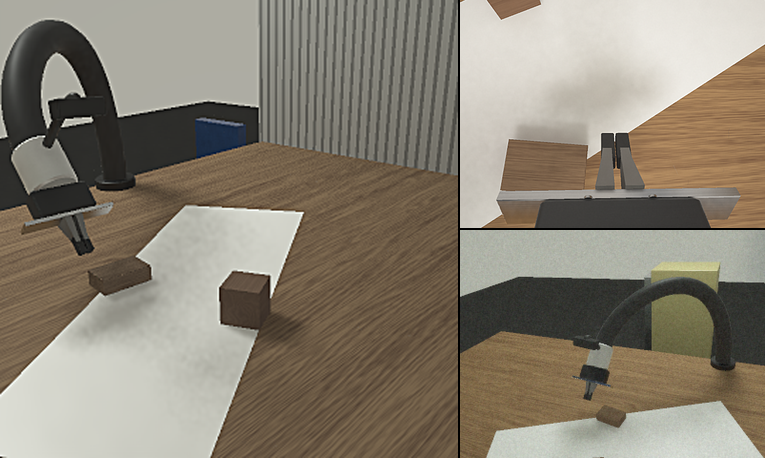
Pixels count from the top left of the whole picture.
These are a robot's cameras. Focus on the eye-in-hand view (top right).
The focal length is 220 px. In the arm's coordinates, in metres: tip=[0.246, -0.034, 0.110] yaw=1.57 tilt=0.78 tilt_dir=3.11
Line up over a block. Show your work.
Block: at (544, 166)
Going straight down, the gripper lands at: (607, 140)
Offset right in the picture ≈ -0.063 m
Offset up in the picture ≈ -0.025 m
Picture right, in the arm's axes = (cos(yaw), sin(yaw)) = (cos(1.57), sin(1.57)) = (0.001, 1.000)
Picture up, in the arm's axes = (-sin(yaw), cos(yaw)) = (-1.000, 0.001)
Move = offset right × picture right + offset up × picture up = -0.063 × (0.001, 1.000) + (-0.025) × (-1.000, 0.001) = (0.025, -0.063) m
Target = tip + move = (0.246, -0.034) + (0.025, -0.063) = (0.271, -0.097) m
Length of the move = √(0.025² + (-0.063)²) = 0.068 m
Already lined up (within 0.02 m)? 0.068 ≥ 0.02, so no
